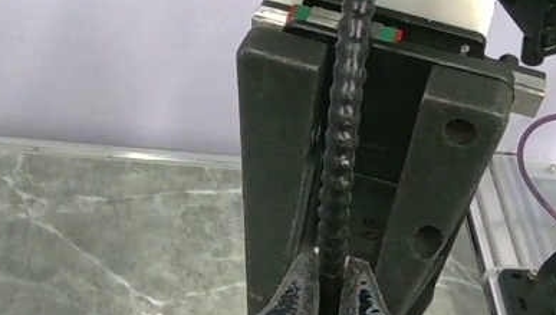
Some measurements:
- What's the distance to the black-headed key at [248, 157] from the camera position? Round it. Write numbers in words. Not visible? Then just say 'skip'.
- skip
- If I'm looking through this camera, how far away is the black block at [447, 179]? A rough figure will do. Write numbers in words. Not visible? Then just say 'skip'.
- one hundred fifty-four millimetres
